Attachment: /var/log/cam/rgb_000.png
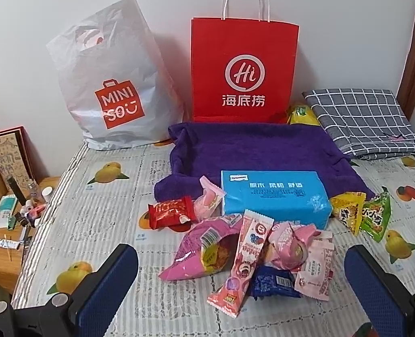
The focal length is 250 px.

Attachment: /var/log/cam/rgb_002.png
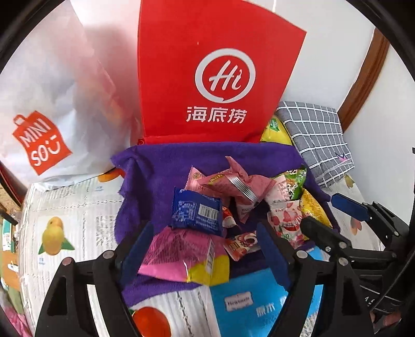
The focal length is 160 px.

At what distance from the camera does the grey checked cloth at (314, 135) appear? 34 centimetres
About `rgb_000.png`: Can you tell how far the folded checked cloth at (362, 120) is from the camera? 58 centimetres
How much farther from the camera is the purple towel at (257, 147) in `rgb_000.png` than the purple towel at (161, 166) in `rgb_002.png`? 28 centimetres
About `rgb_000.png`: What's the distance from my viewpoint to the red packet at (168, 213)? 36 centimetres
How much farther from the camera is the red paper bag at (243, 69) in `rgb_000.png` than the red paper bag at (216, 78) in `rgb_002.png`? 32 centimetres
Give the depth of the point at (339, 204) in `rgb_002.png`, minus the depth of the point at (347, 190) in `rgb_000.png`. -26 centimetres
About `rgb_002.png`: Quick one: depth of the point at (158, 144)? 25 centimetres
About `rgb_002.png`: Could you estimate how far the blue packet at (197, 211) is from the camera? 16 centimetres
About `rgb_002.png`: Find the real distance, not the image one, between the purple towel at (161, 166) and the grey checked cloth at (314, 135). 39 centimetres
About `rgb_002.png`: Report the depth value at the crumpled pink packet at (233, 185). 19 centimetres
